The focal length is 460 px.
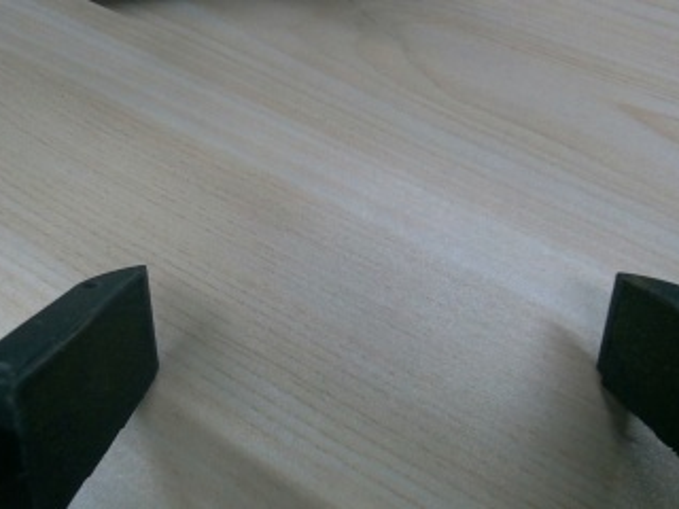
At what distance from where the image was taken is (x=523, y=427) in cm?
8.8

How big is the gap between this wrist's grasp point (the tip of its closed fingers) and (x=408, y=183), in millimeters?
26

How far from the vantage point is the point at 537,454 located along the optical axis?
0.085m

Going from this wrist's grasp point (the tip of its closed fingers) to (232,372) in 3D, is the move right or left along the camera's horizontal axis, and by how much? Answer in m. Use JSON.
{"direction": "left", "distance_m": 0.028}

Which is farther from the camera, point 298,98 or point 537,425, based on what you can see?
point 298,98

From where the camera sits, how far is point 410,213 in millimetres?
109

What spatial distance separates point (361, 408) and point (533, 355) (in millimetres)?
37

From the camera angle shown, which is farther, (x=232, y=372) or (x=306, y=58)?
(x=306, y=58)

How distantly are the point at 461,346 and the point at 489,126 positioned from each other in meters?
0.061

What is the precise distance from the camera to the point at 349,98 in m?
0.126

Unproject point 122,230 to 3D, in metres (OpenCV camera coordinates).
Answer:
(-0.050, -0.006, 0.106)

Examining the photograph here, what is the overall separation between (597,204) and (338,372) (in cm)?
7.4

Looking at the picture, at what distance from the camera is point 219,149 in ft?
0.383

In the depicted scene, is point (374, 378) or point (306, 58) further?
point (306, 58)

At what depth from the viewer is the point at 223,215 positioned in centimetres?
10.8

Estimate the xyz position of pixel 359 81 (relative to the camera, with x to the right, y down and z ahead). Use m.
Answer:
(0.006, -0.048, 0.128)

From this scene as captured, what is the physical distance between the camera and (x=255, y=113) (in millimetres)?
123

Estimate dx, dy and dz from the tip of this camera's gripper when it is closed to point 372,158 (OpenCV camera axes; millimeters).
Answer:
(1, -31, 4)

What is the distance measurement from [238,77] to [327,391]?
90 mm

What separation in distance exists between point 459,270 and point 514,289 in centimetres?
1.2

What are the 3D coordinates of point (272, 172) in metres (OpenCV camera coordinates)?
(-0.017, -0.020, 0.114)

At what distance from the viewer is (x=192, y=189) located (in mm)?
111

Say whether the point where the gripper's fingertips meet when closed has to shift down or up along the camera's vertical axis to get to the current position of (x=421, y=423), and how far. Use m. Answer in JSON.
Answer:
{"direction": "down", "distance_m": 0.026}

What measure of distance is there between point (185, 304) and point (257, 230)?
0.076ft

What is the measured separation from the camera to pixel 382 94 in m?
0.127
